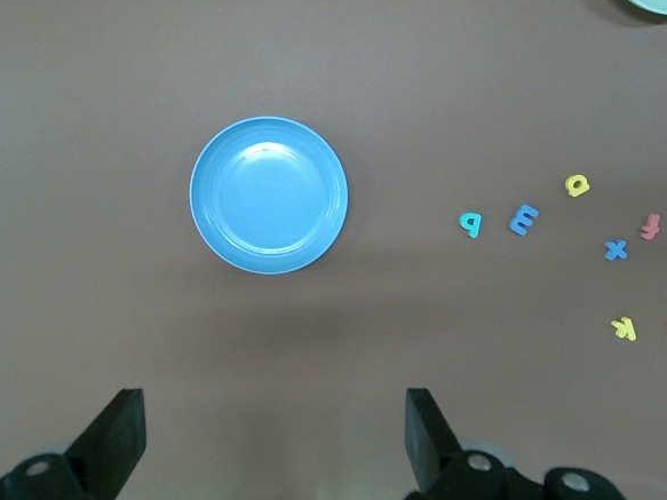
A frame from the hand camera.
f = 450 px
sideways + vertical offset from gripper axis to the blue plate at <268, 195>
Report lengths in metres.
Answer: left by 0.037 metres / up by 0.072 metres
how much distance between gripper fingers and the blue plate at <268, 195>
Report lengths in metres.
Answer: 0.424 metres
